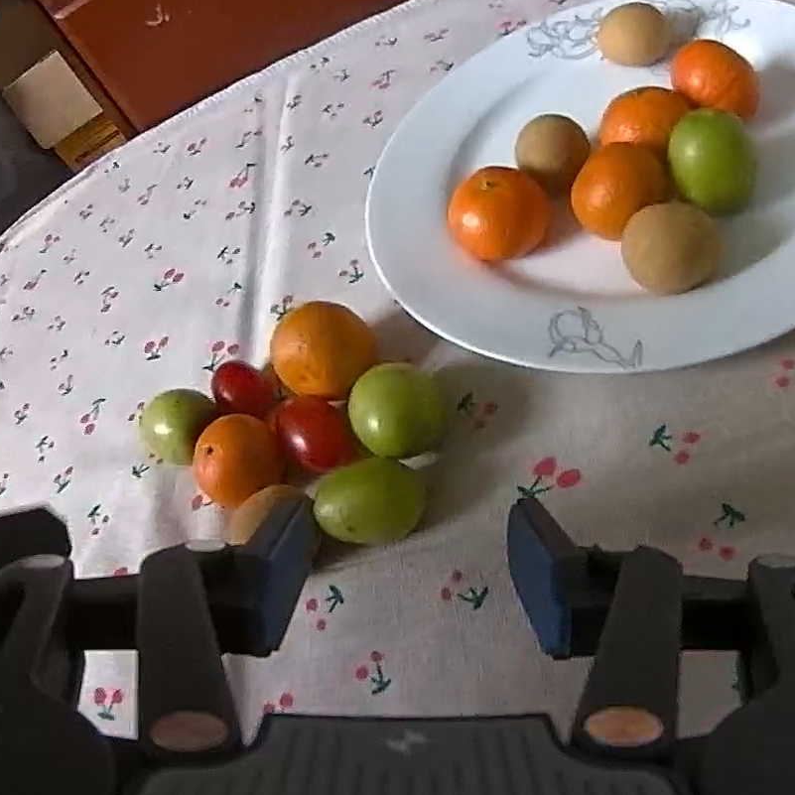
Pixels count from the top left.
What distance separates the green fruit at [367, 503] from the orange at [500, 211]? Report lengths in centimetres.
10.2

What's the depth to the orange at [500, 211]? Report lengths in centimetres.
23.3

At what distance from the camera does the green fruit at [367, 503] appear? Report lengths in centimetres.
19.3

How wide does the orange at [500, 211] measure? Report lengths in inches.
1.3

